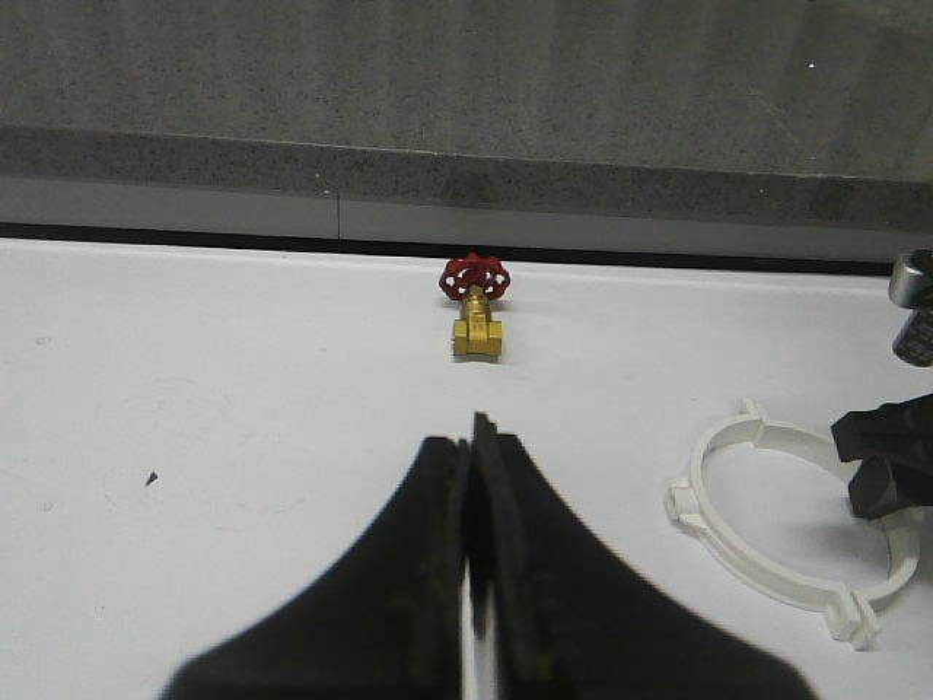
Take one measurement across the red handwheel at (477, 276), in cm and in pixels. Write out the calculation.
Real size ≈ 5.0 cm
Edges: (442, 276), (509, 276)
Apparent size = 509 - 442 = 67 px
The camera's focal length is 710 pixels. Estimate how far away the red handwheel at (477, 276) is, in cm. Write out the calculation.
Distance from the camera = focal length × real size / apparent size = 710 × 5.0 / 67 = 53.0 cm
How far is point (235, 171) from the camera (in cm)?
53.4
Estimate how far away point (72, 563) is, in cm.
36.1
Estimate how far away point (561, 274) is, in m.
0.59
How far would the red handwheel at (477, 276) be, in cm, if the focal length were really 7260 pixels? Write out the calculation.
Distance from the camera = focal length × real size / apparent size = 7260 × 5.0 / 67 = 541.8 cm
